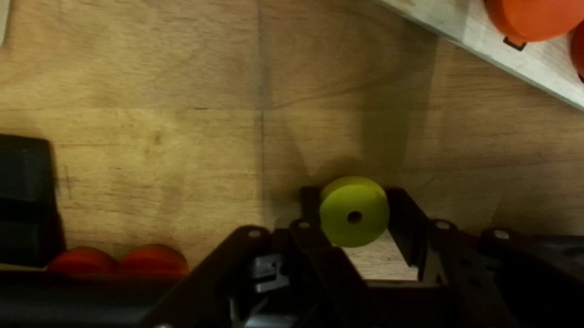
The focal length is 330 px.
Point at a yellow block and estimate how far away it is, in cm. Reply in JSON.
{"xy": [355, 205], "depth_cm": 15.7}
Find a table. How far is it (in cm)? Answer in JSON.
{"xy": [182, 150], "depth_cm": 16.0}
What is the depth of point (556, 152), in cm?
16.1
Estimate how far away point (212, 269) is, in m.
0.100
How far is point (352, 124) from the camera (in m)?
0.156
